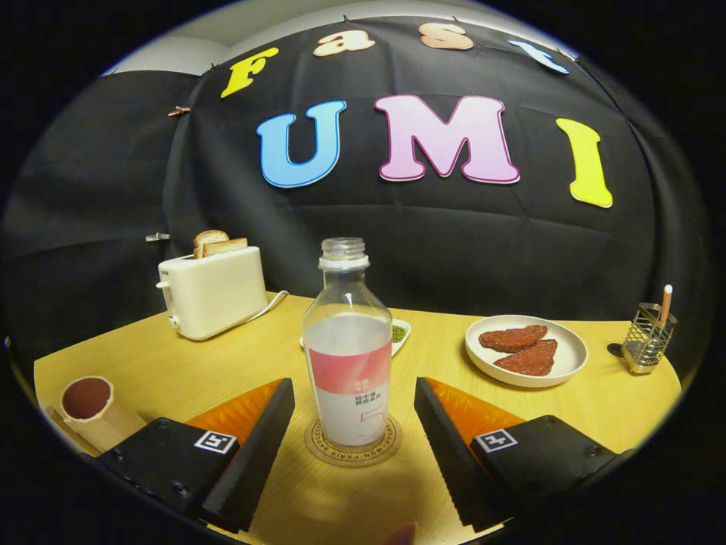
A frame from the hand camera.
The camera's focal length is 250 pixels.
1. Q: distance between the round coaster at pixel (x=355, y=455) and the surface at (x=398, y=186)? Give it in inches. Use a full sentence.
The real-world distance between the round coaster at pixel (x=355, y=455) and the surface at (x=398, y=186) is approximately 22.1 inches.
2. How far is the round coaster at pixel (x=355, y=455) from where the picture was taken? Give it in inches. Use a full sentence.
As far as I can tell, the round coaster at pixel (x=355, y=455) is 5.4 inches from the camera.
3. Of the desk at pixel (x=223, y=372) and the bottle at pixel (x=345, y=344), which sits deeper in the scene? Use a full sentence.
Of the desk at pixel (x=223, y=372) and the bottle at pixel (x=345, y=344), the more distant from the viewpoint is the desk.
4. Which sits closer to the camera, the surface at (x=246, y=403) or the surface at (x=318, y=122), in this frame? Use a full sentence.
Between the surface at (x=246, y=403) and the surface at (x=318, y=122), the one closer to the camera is the surface at (x=246, y=403).
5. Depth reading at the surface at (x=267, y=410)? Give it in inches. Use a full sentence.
Looking through the camera, the surface at (x=267, y=410) is about 3.7 inches away.
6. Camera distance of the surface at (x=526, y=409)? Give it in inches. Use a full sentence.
The distance between the lens and the surface at (x=526, y=409) is 7.0 inches.
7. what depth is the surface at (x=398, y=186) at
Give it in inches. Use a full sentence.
As far as I can tell, the surface at (x=398, y=186) is 21.1 inches from the camera.
